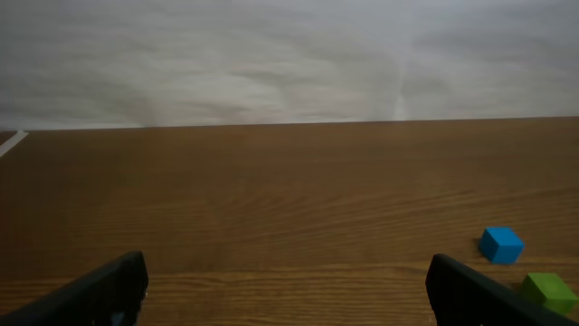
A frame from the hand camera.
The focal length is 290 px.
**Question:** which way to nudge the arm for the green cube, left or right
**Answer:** Right.

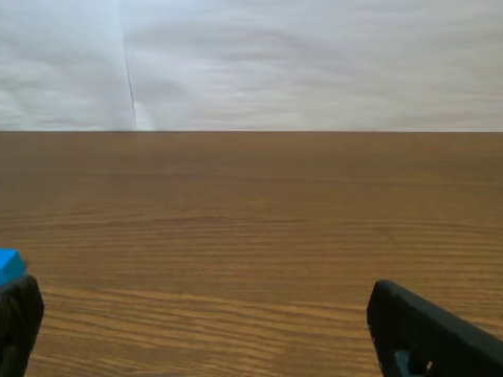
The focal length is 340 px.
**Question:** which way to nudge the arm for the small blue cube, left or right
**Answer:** Left.

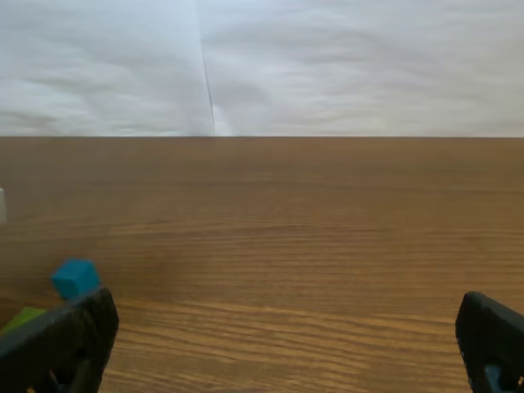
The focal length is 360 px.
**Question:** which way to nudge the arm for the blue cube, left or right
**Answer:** Left.

